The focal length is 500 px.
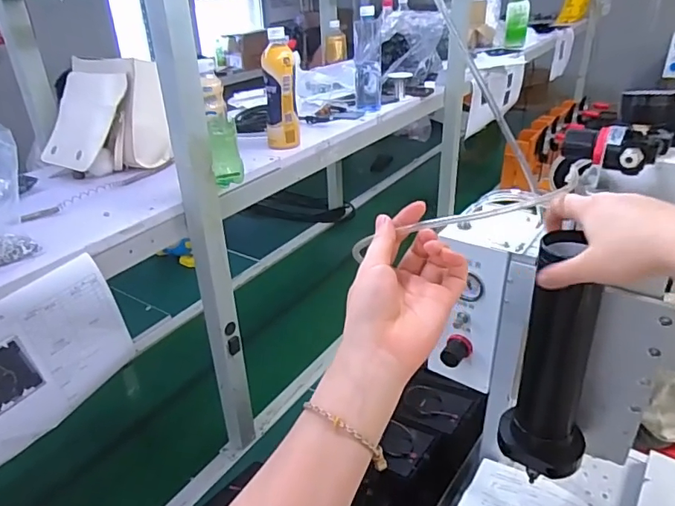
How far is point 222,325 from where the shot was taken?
0.852 m

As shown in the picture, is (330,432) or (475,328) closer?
(330,432)

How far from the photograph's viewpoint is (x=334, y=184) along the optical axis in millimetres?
1994

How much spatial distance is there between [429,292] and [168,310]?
1399mm

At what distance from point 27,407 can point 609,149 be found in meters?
0.733

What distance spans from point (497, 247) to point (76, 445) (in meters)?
1.130

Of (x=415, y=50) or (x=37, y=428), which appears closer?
(x=37, y=428)

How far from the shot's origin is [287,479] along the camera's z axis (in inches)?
11.64

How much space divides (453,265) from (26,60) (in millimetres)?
932

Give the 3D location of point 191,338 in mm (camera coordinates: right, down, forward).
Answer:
(-446, 260, 1485)

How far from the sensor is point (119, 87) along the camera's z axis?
0.882 meters

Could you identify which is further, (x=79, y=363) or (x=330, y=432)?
(x=79, y=363)

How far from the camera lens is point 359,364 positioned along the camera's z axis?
0.327 m

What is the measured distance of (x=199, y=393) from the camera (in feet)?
4.295

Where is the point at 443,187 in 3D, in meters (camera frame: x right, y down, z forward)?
(0.354, -0.221, 1.704)

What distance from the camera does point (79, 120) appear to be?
87.2cm

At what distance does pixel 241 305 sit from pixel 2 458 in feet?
3.672

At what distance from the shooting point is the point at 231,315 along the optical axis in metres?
0.864

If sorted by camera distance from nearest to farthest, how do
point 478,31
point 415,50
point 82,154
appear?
point 82,154 → point 415,50 → point 478,31

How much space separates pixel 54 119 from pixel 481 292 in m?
0.883

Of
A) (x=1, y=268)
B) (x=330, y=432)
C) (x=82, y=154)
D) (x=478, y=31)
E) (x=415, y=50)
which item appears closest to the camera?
(x=330, y=432)

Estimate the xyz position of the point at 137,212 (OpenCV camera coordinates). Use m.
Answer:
(-0.306, -0.062, 0.737)

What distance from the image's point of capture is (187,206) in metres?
0.756
